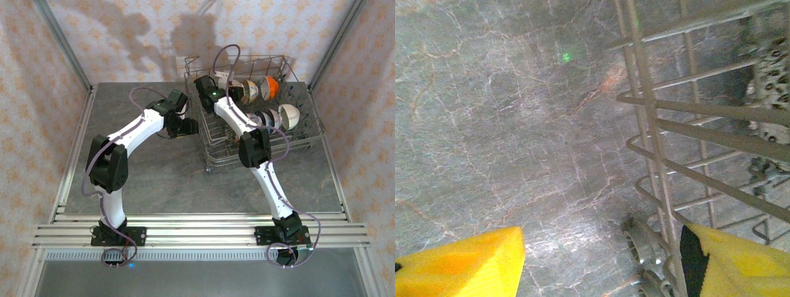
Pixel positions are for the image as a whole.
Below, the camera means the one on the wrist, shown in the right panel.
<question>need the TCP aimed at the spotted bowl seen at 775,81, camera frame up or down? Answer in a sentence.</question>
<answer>To line up on the spotted bowl seen at 775,81, the camera view shows the gripper should go up.</answer>
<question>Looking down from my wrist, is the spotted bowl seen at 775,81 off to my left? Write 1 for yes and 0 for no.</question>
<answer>0</answer>
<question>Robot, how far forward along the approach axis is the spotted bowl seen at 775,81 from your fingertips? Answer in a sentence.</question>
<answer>Depth-wise, along the approach, the spotted bowl seen at 775,81 lies in front of the fingers by 5.5 inches.</answer>
